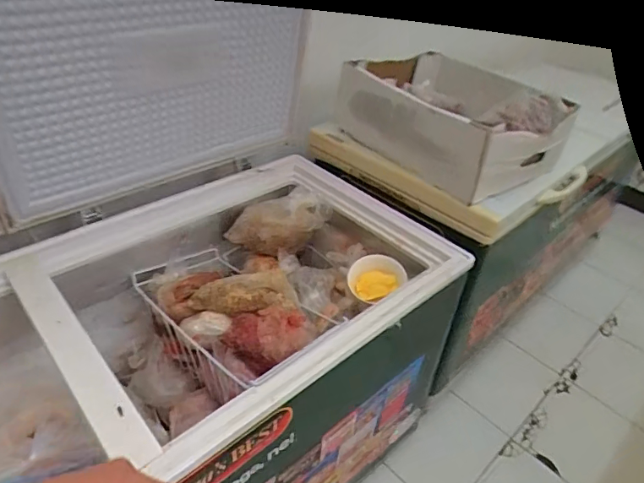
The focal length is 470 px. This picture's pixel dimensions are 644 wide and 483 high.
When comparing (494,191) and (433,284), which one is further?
(494,191)

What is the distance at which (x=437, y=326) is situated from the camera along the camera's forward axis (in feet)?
3.603

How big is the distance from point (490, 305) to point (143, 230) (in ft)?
3.262

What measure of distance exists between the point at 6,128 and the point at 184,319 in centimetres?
51.1

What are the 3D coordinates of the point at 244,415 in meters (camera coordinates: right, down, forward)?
(-0.121, 0.273, 0.737)

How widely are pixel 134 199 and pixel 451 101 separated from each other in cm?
89.3

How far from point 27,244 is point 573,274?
6.619 ft

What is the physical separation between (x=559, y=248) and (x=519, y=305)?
10.23 inches

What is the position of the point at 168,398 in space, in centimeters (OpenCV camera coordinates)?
(-35.5, 36.2, 108.4)

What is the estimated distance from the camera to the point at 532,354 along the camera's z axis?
5.591 ft

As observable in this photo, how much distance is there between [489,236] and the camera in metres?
1.136

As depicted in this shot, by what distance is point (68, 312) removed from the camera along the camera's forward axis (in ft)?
2.917

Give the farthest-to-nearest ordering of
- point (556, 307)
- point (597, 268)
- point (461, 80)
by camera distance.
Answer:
1. point (597, 268)
2. point (556, 307)
3. point (461, 80)

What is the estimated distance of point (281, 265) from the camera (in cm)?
119.1

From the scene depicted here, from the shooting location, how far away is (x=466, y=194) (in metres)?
1.120

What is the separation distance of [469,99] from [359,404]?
0.878 meters

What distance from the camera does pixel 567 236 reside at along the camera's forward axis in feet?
5.554

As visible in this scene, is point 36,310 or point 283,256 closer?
point 36,310

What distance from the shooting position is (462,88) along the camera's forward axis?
1319mm

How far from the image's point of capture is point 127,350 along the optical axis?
1.216 m

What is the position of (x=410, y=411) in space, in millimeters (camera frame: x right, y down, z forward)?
(250, 482, 1328)

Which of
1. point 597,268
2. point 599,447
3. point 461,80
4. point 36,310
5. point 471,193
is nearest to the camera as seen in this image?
point 36,310
